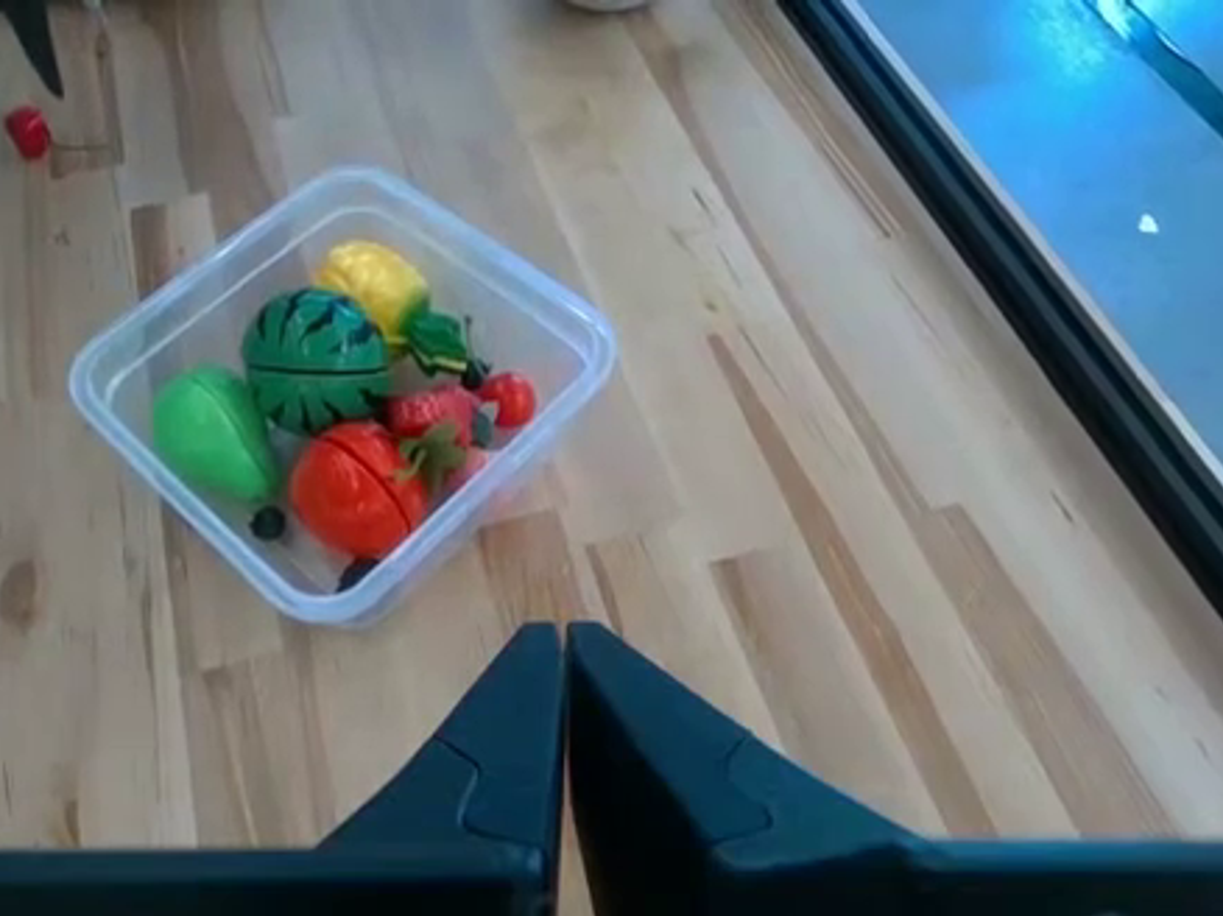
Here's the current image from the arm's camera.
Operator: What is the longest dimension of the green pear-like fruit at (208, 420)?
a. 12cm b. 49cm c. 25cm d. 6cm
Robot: d.
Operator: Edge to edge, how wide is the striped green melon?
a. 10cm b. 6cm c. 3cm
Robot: b.
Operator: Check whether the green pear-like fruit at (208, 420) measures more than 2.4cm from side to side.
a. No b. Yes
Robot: b.
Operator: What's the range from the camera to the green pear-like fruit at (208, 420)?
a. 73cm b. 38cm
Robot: b.
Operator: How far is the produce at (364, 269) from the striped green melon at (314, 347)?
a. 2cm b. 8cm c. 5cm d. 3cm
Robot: c.
